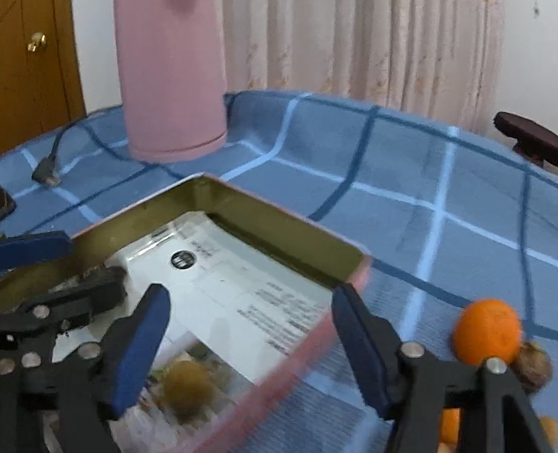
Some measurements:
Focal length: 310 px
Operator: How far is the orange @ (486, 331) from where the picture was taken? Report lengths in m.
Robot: roughly 0.141 metres
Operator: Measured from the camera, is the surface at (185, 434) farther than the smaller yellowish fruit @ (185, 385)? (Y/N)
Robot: N
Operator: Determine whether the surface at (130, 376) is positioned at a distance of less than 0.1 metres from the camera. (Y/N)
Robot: Y
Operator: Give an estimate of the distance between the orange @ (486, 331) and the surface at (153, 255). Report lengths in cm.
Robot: roughly 23.1 centimetres
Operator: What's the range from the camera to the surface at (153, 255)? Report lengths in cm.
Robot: roughly 21.7 centimetres
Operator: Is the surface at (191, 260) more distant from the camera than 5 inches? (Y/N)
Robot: Y
